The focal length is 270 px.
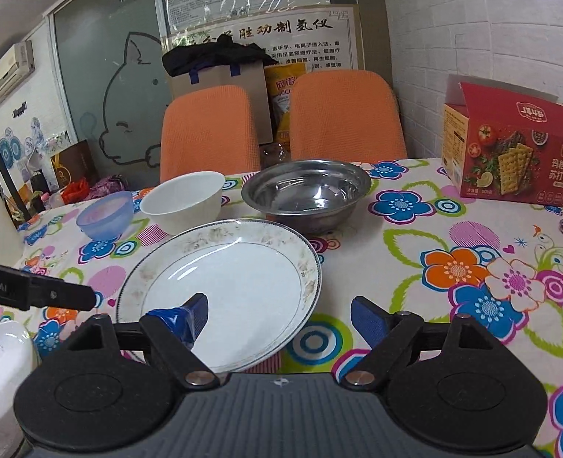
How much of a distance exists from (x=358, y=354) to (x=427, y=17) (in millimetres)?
964

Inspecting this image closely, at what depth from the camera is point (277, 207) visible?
0.321 metres

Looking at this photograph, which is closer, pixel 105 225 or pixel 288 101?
pixel 105 225

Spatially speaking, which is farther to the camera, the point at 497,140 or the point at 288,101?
the point at 288,101

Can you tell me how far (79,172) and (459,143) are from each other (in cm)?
180.0

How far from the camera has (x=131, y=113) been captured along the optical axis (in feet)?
4.234

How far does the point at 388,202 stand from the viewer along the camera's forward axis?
1.062ft

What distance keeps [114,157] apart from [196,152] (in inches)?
38.93

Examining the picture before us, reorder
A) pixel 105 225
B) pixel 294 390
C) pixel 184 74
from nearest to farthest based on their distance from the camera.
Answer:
pixel 294 390
pixel 105 225
pixel 184 74

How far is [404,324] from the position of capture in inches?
3.19

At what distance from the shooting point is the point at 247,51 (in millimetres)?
933

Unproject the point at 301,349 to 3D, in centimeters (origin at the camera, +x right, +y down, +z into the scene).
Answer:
(1.4, 8.4, 17.9)

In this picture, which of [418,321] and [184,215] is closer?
[418,321]

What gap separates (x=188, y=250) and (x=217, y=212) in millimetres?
75

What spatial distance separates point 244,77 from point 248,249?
3.192ft

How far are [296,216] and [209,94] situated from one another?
734 mm

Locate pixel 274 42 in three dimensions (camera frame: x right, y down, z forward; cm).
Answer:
(-3.5, -85.3, 104.2)

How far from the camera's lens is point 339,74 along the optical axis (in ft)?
2.509

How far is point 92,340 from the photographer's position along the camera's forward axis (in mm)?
69

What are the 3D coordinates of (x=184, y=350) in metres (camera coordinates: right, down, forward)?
(-0.027, 0.033, 0.066)

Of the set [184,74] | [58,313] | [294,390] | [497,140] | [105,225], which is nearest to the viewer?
[294,390]

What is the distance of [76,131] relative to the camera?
133.8 centimetres

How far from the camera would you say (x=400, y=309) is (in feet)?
0.629
